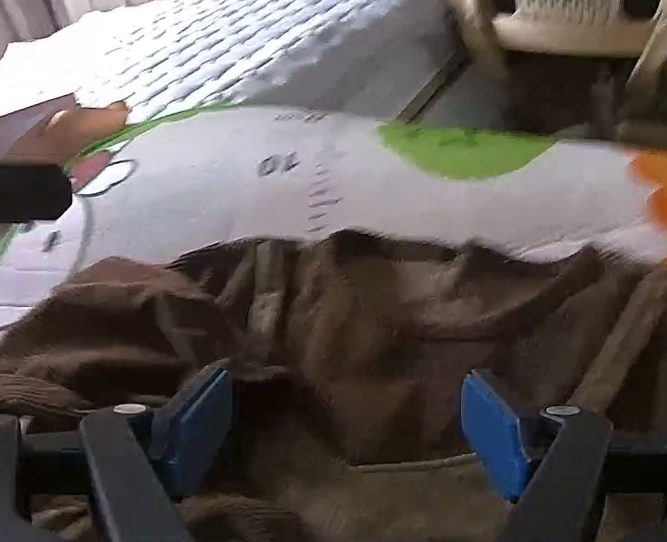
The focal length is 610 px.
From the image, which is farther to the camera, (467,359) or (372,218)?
(372,218)

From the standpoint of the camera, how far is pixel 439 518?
0.20 metres

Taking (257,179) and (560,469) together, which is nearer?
(560,469)

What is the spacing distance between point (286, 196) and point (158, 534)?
1.147 ft

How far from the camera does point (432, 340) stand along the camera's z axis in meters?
0.28

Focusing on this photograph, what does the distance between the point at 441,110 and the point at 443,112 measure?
0.01 meters

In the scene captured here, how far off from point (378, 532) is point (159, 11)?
1.53 m

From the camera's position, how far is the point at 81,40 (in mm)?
1444

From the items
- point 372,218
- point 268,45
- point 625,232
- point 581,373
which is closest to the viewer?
point 581,373

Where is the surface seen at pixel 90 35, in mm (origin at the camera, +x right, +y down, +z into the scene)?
(-643, -612, 1438)

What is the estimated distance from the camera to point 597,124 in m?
1.21

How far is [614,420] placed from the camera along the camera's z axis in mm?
220

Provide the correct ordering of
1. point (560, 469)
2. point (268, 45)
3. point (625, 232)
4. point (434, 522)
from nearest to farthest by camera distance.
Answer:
1. point (560, 469)
2. point (434, 522)
3. point (625, 232)
4. point (268, 45)

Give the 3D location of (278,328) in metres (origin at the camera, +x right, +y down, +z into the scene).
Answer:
(-0.028, 0.029, 0.310)

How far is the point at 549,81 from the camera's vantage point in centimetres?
98.6

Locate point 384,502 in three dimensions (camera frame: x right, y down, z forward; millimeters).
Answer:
(18, 84, 212)

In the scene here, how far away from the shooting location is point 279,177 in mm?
421

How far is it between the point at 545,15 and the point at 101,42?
1008mm

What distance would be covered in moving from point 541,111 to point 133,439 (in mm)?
1364

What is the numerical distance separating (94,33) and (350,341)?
58.90 inches

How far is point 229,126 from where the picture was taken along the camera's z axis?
52.2cm

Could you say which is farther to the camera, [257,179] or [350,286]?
[257,179]

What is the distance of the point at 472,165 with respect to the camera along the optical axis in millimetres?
375
